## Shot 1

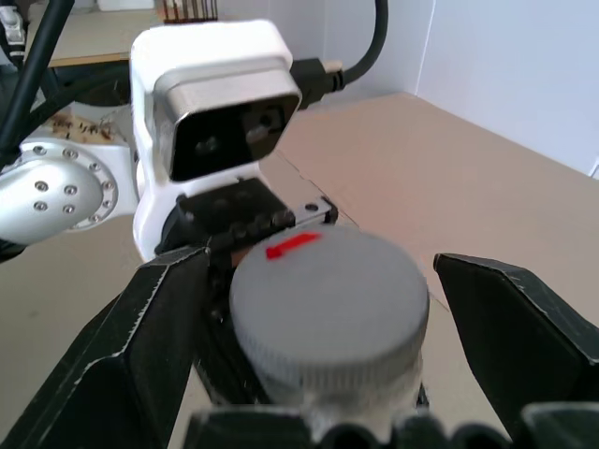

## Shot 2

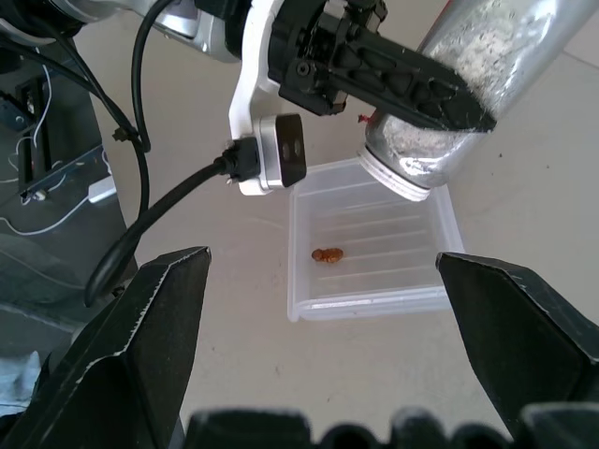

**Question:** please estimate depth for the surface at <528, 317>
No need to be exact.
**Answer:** 7 centimetres

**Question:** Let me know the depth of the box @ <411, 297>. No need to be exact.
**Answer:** 22 centimetres

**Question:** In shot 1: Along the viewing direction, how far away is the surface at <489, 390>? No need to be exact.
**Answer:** 8 centimetres

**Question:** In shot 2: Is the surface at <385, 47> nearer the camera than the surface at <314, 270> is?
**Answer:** Yes

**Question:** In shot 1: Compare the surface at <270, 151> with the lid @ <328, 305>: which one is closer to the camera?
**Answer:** The lid @ <328, 305>

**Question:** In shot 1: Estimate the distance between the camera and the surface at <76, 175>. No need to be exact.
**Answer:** 18 centimetres

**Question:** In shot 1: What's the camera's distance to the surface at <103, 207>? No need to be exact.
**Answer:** 20 centimetres

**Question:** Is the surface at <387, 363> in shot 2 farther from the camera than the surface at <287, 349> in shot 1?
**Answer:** Yes

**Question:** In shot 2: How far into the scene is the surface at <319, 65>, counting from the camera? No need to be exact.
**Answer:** 16 centimetres

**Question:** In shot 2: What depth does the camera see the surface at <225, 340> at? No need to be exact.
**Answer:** 26 centimetres

